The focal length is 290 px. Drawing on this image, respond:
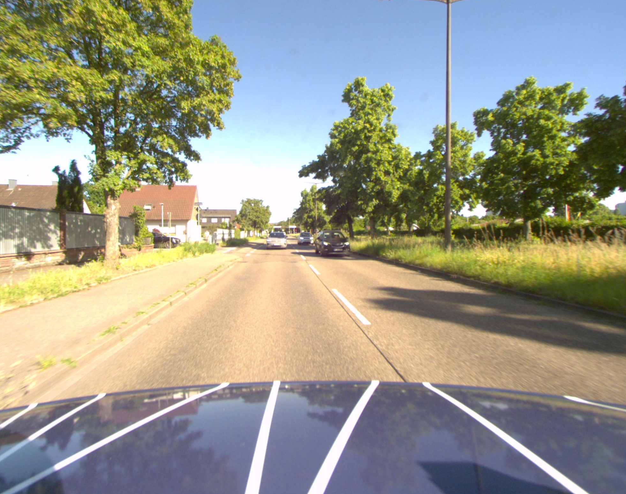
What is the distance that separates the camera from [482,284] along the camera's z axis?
8.44 m

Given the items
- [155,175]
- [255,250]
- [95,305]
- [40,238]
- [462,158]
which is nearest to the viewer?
[95,305]

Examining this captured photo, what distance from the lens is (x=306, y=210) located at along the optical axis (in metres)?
64.8

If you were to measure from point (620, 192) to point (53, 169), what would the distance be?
92.4 feet

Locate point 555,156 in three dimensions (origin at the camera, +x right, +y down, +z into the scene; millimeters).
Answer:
(18545, -7086, 25028)

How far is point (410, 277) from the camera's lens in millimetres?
10791

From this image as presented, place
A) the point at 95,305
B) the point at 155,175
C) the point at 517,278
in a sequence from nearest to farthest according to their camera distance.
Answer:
the point at 95,305, the point at 517,278, the point at 155,175

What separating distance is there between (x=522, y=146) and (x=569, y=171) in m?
4.43

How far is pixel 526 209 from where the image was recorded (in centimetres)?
2741

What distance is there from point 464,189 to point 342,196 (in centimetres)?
2465

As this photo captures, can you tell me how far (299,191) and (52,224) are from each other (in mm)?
55943

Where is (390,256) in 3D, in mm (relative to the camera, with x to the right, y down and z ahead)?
(3746, 452, 15268)

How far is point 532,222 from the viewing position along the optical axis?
2823 cm

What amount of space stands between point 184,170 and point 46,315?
275 inches

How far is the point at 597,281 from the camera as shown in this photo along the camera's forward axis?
6574 millimetres

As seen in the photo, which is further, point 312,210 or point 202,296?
point 312,210

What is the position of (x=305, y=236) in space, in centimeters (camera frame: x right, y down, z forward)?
(-128, -138, 3746)

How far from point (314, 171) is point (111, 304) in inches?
1002

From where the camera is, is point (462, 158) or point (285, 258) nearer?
point (285, 258)

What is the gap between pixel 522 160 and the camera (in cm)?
2927

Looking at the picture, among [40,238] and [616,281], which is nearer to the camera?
[616,281]

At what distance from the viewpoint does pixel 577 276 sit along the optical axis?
7.11m

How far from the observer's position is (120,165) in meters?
8.46
